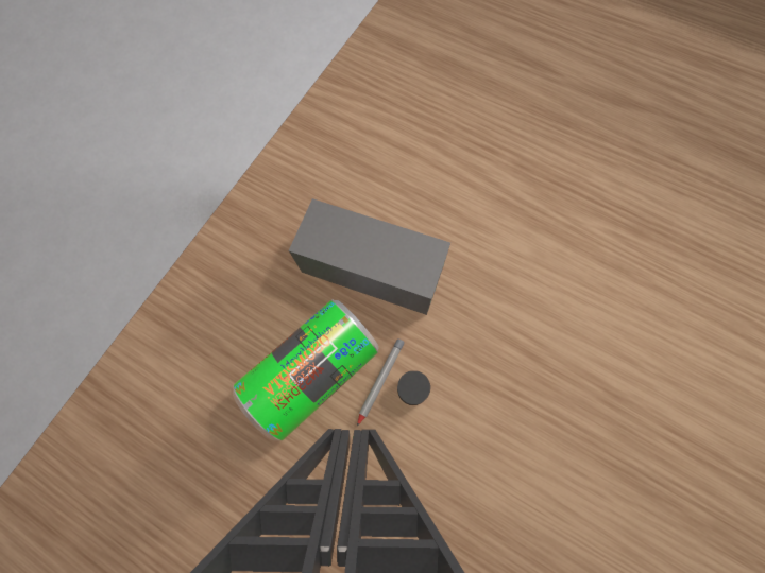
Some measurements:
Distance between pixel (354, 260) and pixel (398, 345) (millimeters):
96
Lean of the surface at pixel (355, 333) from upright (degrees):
68
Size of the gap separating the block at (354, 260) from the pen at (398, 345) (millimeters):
34
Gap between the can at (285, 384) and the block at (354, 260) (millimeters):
24
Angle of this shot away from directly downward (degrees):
18
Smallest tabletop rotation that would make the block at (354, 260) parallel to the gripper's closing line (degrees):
19
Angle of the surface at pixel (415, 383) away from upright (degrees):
90
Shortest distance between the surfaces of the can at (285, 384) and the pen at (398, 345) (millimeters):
16
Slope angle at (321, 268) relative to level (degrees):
90
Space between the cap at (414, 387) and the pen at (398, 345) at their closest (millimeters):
12
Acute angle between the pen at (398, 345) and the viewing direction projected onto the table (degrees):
33
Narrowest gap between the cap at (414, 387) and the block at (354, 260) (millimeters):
60
